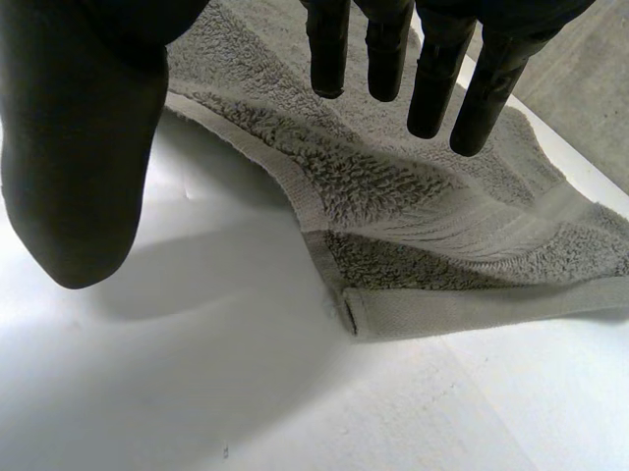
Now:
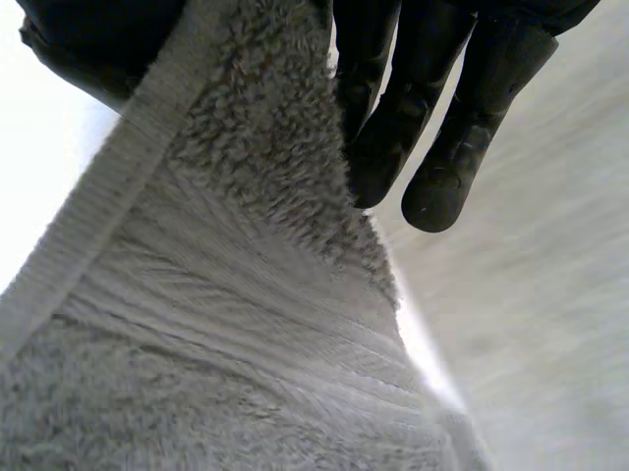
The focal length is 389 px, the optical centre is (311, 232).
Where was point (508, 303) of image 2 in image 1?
out of view
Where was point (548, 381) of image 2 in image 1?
out of view
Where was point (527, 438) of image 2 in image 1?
out of view
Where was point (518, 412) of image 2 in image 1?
out of view
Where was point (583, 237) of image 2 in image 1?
out of view
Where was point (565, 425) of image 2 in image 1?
out of view
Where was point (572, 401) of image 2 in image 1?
out of view
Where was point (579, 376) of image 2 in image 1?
out of view
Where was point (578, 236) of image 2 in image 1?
out of view
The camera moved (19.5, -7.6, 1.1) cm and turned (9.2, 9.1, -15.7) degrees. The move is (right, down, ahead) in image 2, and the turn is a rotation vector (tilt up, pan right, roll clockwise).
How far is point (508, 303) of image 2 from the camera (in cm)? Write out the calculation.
Same point in image 1: out of view, so can't triangulate
Depth ≈ 50.8 cm
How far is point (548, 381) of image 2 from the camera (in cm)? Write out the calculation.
Same point in image 1: out of view, so can't triangulate
Depth ≈ 46.6 cm
